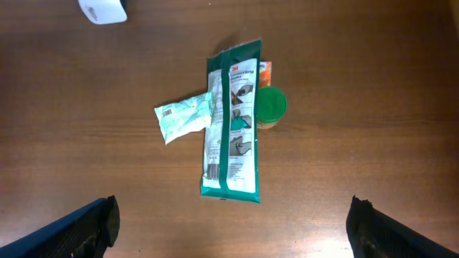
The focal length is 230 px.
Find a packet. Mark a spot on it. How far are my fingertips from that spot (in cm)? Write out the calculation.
Where the fingertips would meet: pixel (226, 213), depth ≈ 9.5 cm
Packet: pixel (230, 175), depth ≈ 42.5 cm
Forward = object depth - fingertip depth = 42.5 - 9.5 = 33.0 cm
Right of the fingertips ≈ 0.6 cm
Down from the fingertips ≈ 5.1 cm
Straight-line distance = √(forward² + right² + down²) = √(33.0² + 0.6² + 5.1²) = 33.4 cm
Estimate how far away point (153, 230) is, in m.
0.47
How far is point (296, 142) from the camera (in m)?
0.49
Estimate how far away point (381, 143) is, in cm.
48.6
